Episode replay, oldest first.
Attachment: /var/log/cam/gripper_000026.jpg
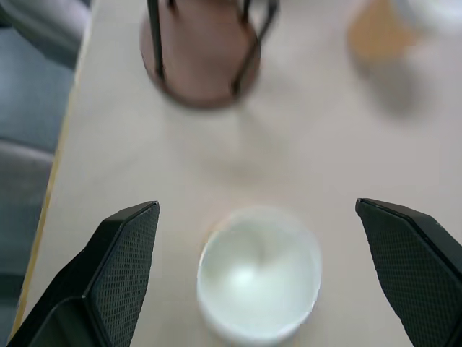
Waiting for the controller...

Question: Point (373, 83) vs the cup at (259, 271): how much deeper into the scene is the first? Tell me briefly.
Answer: Close to 4.5 cm.

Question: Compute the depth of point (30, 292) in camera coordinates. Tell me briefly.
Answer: Estimated at 20.9 cm.

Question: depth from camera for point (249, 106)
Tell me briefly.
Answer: 25.5 cm.

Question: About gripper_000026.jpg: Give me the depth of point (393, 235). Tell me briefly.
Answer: Somewhere near 8.1 cm.

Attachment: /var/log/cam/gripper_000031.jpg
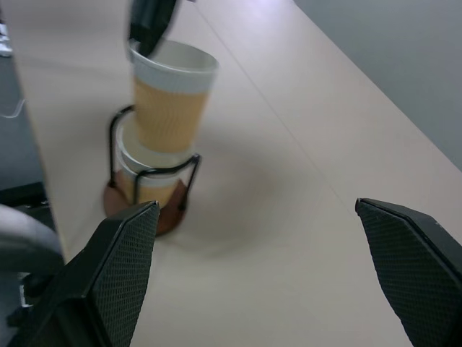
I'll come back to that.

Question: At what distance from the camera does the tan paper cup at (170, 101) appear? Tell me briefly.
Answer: Roughly 21.8 cm from the viewpoint.

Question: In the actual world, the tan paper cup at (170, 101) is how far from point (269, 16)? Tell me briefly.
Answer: About 72.7 cm.

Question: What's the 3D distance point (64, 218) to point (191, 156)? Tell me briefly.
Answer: About 17.2 cm apart.

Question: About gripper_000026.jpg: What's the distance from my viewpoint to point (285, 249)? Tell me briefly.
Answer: 24.5 cm from the camera.

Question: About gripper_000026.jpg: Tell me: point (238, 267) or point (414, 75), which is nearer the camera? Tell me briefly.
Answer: point (238, 267)

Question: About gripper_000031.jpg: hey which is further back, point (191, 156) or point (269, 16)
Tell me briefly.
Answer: Point (269, 16).

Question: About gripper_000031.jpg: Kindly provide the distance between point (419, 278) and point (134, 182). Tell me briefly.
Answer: Estimated: 23.3 cm.

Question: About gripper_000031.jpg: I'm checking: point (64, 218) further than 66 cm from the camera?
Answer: No.

